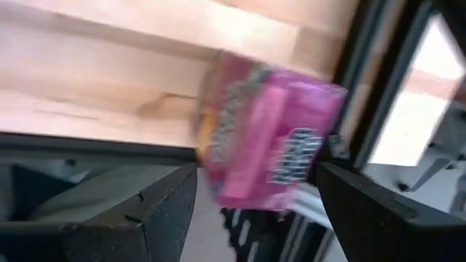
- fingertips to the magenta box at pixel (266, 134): 0.019 m.
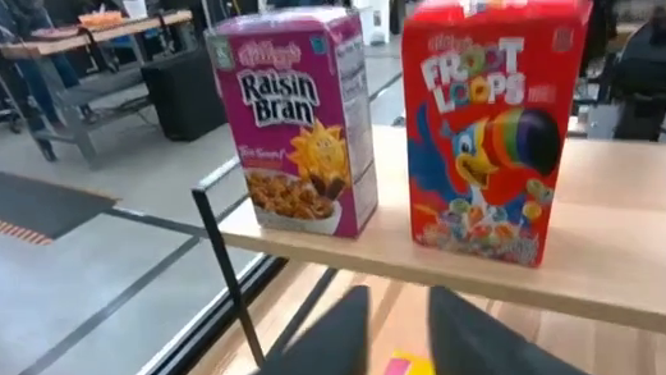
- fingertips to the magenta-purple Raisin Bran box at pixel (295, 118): 0.147 m.
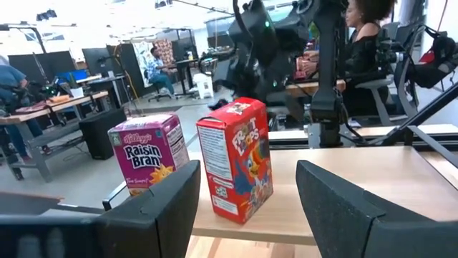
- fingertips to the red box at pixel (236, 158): 0.125 m.
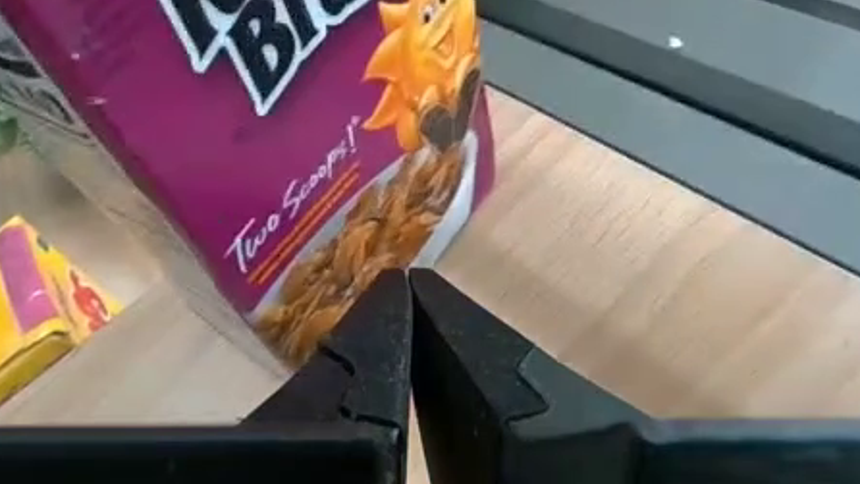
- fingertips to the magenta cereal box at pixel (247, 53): 0.050 m.
